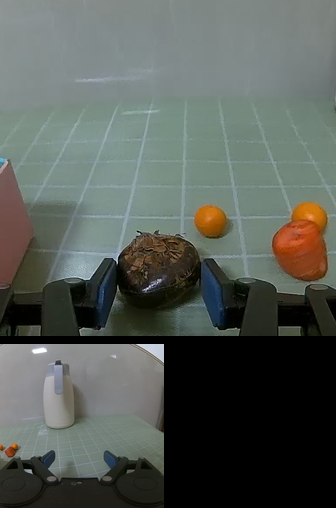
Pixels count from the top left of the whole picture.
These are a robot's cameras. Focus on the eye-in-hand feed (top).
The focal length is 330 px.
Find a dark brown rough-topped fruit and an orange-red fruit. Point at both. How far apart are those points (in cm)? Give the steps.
Dark brown rough-topped fruit: at (160, 269), depth: about 13.4 cm
Orange-red fruit: at (301, 255), depth: about 15.8 cm
Offset across the image: about 7.3 cm
Depth offset = 15.8 - 13.4 = 2.4 cm
Distance = sqrt(offset across the image^2 + depth offset^2) = sqrt(7.3^2 + 2.4^2) = 7.7 cm
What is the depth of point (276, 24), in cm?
33.8
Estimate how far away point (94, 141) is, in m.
0.300
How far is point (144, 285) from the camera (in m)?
0.132
